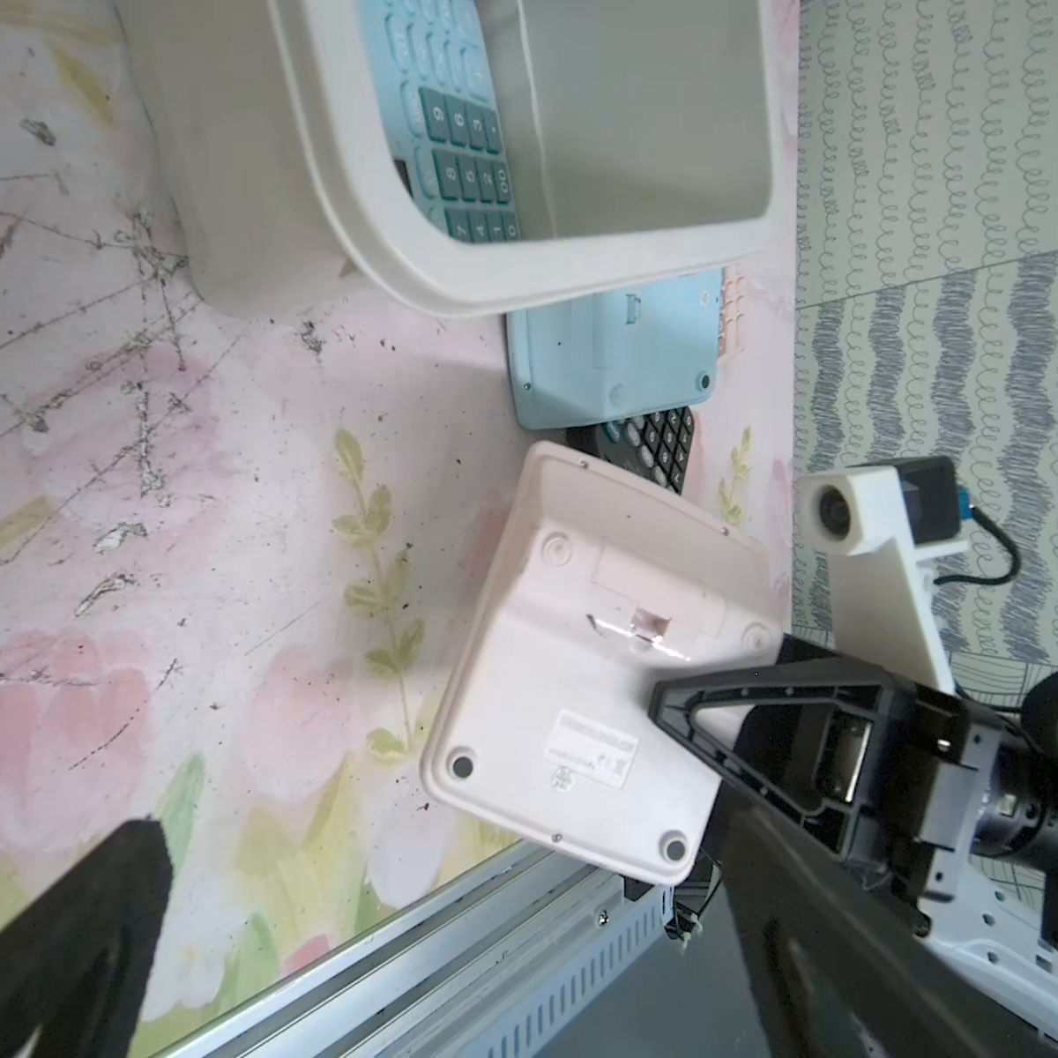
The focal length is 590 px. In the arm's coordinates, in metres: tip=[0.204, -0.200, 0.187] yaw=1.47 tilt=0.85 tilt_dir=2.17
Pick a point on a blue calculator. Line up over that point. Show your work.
Blue calculator: pixel (426, 49)
Spot straight below the gripper: (150, 671)
Error right in the picture: about 0.086 m
Error up in the picture: about 0.235 m
Picture right, in the arm's axes = (cos(yaw), sin(yaw)) = (cos(1.47), sin(1.47)) = (0.101, 0.995)
Picture up, in the arm's axes = (-sin(yaw), cos(yaw)) = (-0.995, 0.101)
Move = error right * picture right + error up * picture up = 0.086 * (0.101, 0.995) + 0.235 * (-0.995, 0.101) = (-0.225, 0.109) m
New position = tip + move = (0.204, -0.200) + (-0.225, 0.109) = (-0.021, -0.091) m
Length of the move = sqrt((-0.225)^2 + 0.109^2) = 0.250 m
Lined up to begin with (within 0.02 m)? 0.250 >= 0.02, so no
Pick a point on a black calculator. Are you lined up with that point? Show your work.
Black calculator: pixel (644, 443)
Spot straight below the gripper: (150, 671)
Error right in the picture: about 0.302 m
Error up in the picture: about 0.107 m
Picture right, in the arm's axes = (cos(yaw), sin(yaw)) = (cos(1.47), sin(1.47)) = (0.101, 0.995)
Picture up, in the arm's axes = (-sin(yaw), cos(yaw)) = (-0.995, 0.101)
Move = error right * picture right + error up * picture up = 0.302 * (0.101, 0.995) + 0.107 * (-0.995, 0.101) = (-0.076, 0.311) m
New position = tip + move = (0.204, -0.200) + (-0.076, 0.311) = (0.128, 0.111) m
Length of the move = sqrt((-0.076)^2 + 0.311^2) = 0.320 m
Lined up (within 0.02 m)? 0.320 >= 0.02, so no
